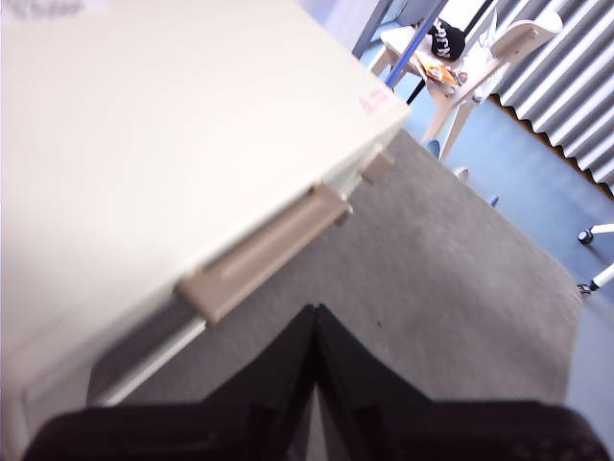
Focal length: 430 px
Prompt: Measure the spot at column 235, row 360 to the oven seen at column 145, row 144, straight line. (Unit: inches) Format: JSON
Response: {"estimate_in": 9.4}

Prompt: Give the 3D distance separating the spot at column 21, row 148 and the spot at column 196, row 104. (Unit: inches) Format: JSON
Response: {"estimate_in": 4.0}

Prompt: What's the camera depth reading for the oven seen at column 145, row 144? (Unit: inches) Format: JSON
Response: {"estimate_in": 9.5}

